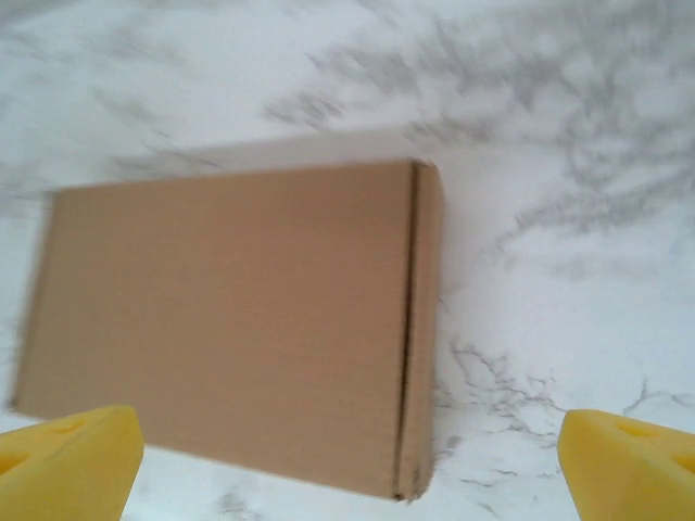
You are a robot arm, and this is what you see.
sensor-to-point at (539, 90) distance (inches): 9.8
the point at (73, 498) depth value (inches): 2.9
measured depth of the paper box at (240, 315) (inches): 9.3
